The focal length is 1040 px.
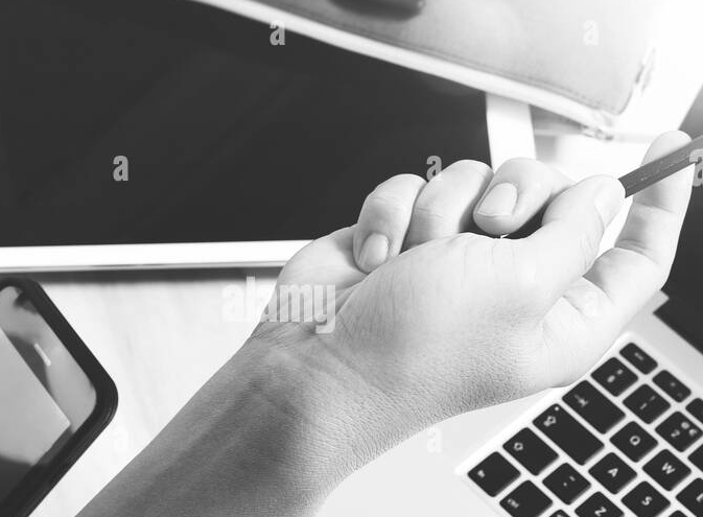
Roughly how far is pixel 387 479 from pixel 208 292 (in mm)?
163

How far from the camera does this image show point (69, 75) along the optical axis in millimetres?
697

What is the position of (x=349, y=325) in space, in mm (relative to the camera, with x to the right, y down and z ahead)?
(-1, 30, 473)

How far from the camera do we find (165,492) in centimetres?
45

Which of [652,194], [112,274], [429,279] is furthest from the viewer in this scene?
[112,274]

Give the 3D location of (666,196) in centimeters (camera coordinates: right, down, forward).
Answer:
(16, -3, 54)

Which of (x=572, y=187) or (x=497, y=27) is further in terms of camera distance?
(x=497, y=27)

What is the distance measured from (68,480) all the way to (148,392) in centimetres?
7

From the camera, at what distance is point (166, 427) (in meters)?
0.48

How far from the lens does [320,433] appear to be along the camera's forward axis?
0.45 meters

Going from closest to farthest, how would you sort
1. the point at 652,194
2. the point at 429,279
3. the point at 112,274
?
the point at 429,279 < the point at 652,194 < the point at 112,274

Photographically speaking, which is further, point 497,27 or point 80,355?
point 497,27

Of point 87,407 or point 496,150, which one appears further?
point 496,150

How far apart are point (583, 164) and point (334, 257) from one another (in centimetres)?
24

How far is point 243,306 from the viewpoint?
0.63 m

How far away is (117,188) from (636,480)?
1.15 ft

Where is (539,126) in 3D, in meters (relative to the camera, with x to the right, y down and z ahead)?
(0.12, -0.08, 0.69)

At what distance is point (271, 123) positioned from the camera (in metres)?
0.67

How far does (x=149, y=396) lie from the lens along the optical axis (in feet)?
1.99

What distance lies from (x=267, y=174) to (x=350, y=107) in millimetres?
74

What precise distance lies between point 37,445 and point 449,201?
0.79ft

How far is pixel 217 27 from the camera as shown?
72 centimetres

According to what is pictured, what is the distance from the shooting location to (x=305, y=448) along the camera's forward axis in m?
0.45
